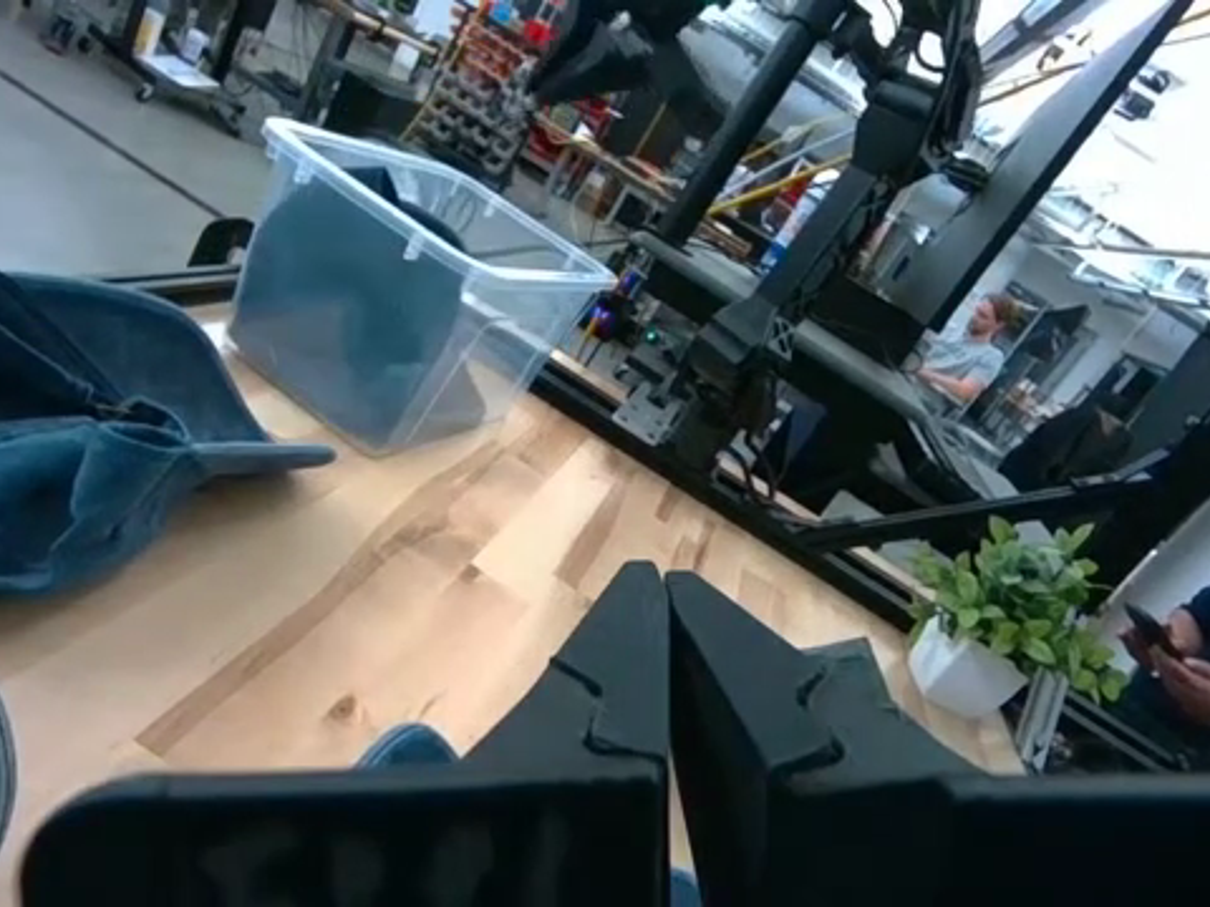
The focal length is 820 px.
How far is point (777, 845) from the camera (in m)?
0.062
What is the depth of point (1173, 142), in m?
3.431
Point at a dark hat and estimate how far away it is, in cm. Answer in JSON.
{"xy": [16, 411], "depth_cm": 37.4}
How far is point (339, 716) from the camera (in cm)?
31.9
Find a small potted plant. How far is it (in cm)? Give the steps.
Pixel: (1007, 613)
Endpoints: (998, 517), (1020, 689)
Size in pixels = √((1020 - 998)² + (689 - 517)²) = 173 px
Actual size ≈ 12.8 cm
Distance from the camera = focal length · actual size / size in pixels = 820 · 12.8 / 173 = 60.7 cm
